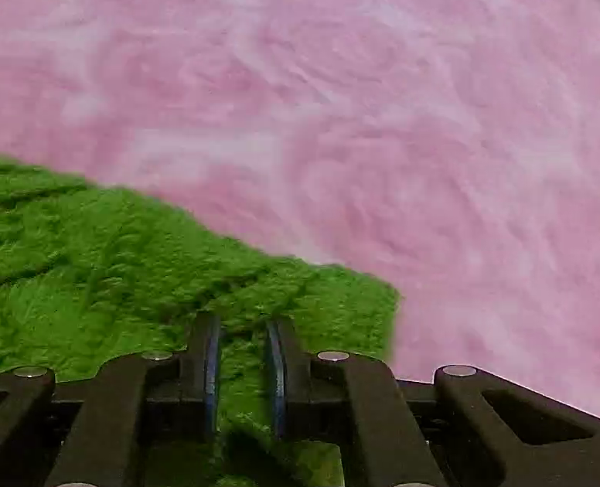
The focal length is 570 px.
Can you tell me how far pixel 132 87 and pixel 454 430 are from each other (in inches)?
9.28

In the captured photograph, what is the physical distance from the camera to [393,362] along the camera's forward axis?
0.552ft

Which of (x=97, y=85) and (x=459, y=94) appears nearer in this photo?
(x=97, y=85)

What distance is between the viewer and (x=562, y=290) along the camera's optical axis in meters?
0.204

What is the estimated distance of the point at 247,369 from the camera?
124mm

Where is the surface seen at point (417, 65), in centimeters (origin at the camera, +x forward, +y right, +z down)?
(32.3, 7.1, -10.4)

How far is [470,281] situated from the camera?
0.657ft

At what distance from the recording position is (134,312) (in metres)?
0.123

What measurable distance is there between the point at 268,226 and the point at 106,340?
3.86 inches

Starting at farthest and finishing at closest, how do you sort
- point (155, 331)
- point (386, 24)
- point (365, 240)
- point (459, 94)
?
1. point (386, 24)
2. point (459, 94)
3. point (365, 240)
4. point (155, 331)

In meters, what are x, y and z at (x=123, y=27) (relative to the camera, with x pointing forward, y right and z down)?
(0.308, -0.103, -0.126)

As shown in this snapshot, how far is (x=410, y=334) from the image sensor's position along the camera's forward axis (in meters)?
0.177

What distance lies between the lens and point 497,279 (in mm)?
203

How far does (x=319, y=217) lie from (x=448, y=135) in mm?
97

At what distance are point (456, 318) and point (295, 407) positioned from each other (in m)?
0.108

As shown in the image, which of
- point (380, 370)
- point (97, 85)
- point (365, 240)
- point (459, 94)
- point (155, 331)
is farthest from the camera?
point (459, 94)

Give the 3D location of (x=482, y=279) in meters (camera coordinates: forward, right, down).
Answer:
(0.201, 0.067, 0.014)

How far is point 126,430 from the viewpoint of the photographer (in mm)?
70

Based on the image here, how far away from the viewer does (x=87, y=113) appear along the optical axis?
9.55 inches

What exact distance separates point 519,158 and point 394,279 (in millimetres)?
119

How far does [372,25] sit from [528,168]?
152mm

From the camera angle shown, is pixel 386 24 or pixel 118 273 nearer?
pixel 118 273

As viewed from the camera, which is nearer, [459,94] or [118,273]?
[118,273]
